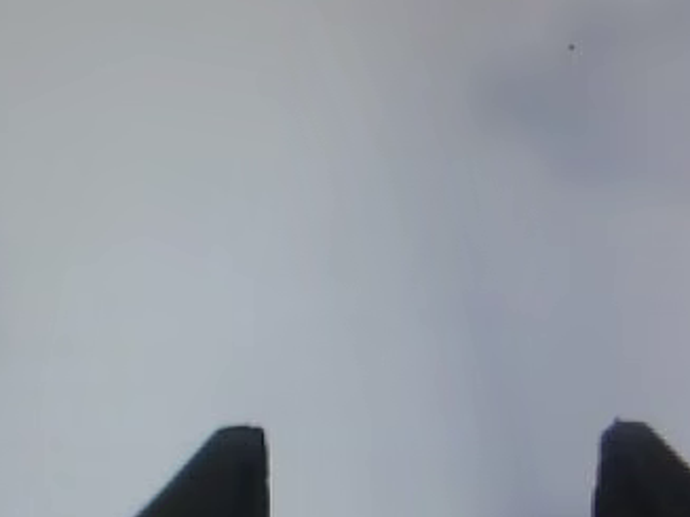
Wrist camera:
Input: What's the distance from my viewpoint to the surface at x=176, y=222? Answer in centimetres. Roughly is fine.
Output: ~39 centimetres
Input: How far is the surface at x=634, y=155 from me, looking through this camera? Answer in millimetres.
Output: ~393 millimetres
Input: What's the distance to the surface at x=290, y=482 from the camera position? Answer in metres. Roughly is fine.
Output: ~0.38 metres
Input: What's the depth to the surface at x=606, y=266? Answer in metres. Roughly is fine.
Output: ~0.39 metres
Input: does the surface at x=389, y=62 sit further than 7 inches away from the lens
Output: yep
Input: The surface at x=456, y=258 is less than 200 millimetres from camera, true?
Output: nope
